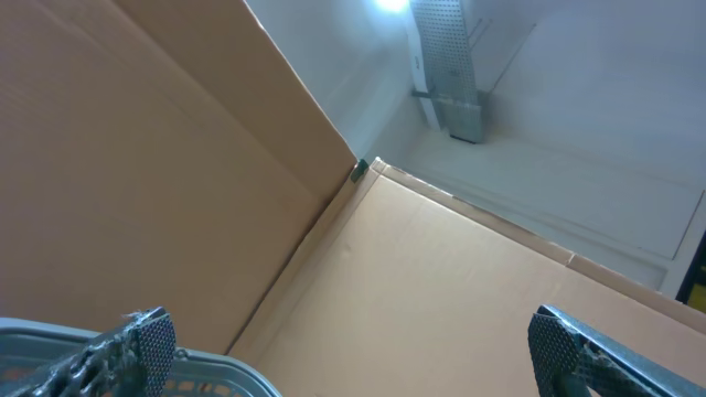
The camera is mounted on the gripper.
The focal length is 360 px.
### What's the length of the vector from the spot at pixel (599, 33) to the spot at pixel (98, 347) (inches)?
108.9 in

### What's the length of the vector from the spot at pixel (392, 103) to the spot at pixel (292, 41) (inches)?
37.1 in

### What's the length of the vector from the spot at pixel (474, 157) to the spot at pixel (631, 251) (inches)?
48.1 in

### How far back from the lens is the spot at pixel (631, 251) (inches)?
84.9 in

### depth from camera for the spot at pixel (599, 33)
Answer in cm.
213.1 cm

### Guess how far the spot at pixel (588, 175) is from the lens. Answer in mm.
2447 mm

